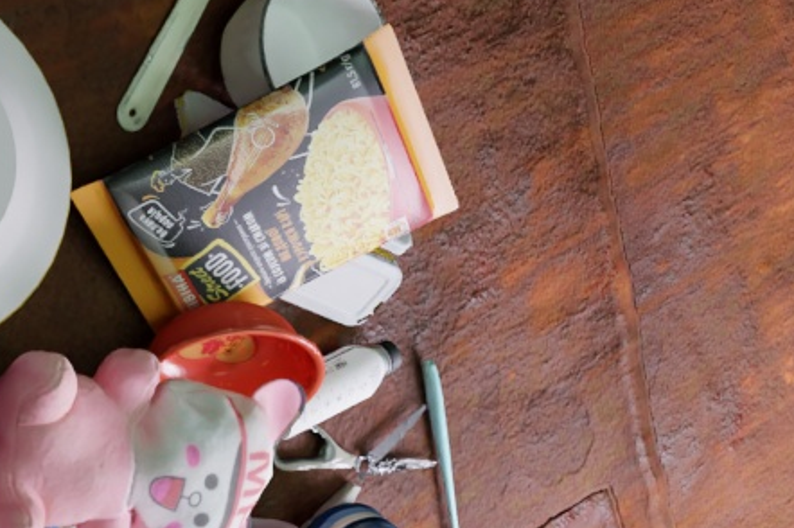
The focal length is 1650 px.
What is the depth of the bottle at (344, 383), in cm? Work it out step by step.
Opposite edges: (292, 423), (399, 367)
Real size ≈ 8.6 cm
Size in pixels = √((399 - 292)² + (423 - 367)²) = 121 px
Distance = focal length · real size / size in pixels = 1650 · 8.6 / 121 = 117.3 cm
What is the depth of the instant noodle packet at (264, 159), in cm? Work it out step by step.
Opposite edges: (118, 279), (425, 115)
Real size ≈ 22.4 cm
Size in pixels = √((425 - 118)² + (279 - 115)²) = 348 px
Distance = focal length · real size / size in pixels = 1650 · 22.4 / 348 = 106.2 cm
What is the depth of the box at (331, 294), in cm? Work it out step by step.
Opposite edges: (178, 122), (402, 275)
Real size ≈ 18.7 cm
Size in pixels = √((402 - 178)² + (275 - 122)²) = 271 px
Distance = focal length · real size / size in pixels = 1650 · 18.7 / 271 = 113.9 cm
